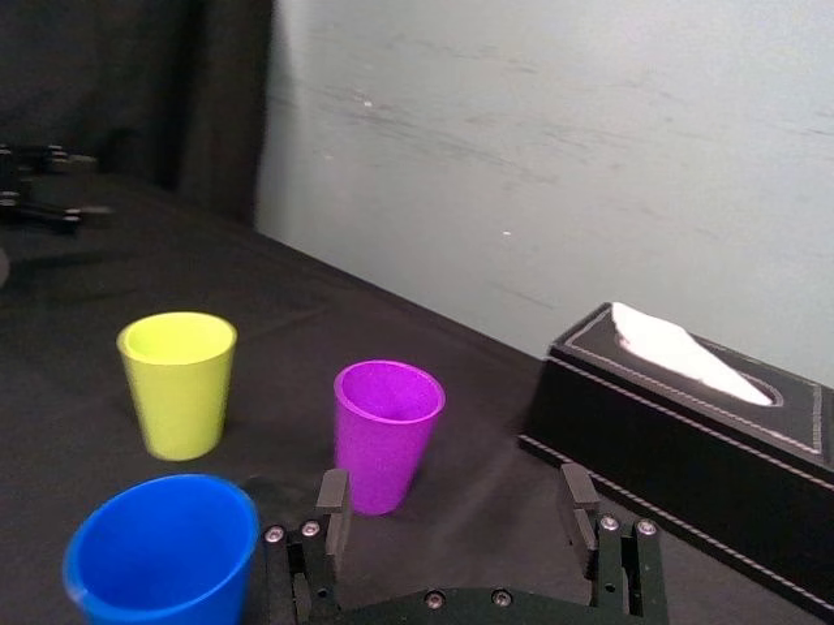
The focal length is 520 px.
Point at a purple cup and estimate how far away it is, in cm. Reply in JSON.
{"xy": [388, 402], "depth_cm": 34.2}
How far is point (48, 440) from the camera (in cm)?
33.0
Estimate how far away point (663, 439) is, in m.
0.334
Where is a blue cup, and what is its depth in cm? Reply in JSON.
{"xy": [160, 556], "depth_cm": 22.8}
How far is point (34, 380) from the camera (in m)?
0.378
